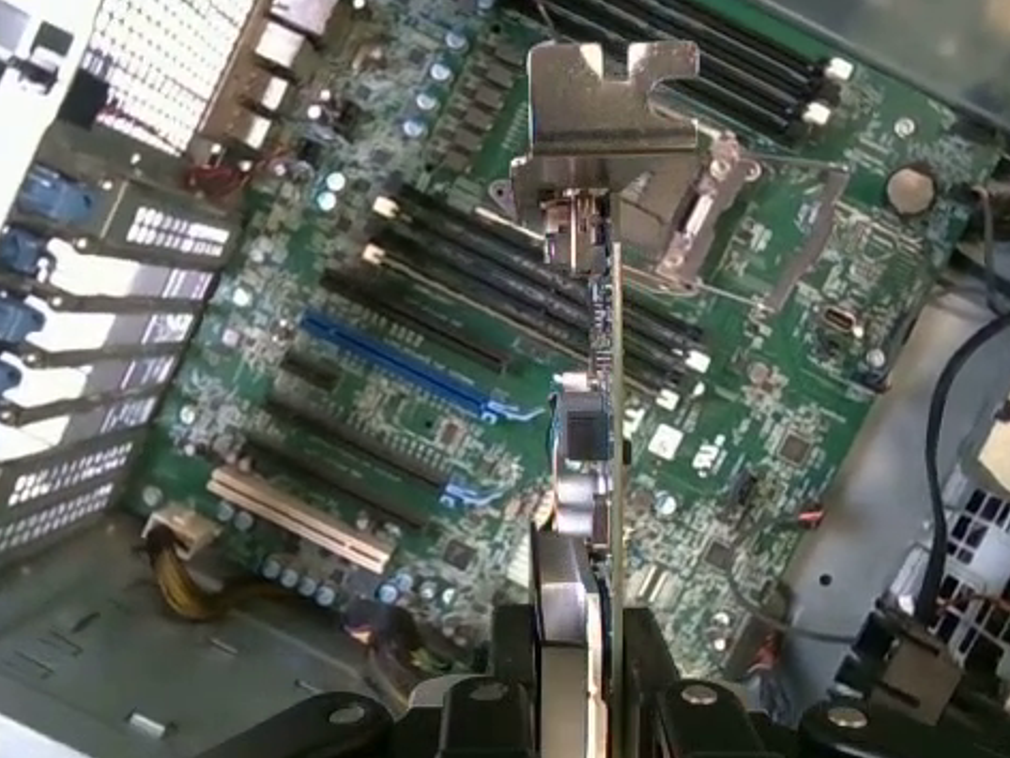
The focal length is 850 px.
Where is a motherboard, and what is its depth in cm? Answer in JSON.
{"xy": [356, 418], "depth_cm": 37.7}
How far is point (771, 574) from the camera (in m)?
0.38
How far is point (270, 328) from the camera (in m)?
0.38
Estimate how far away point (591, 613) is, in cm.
13.3
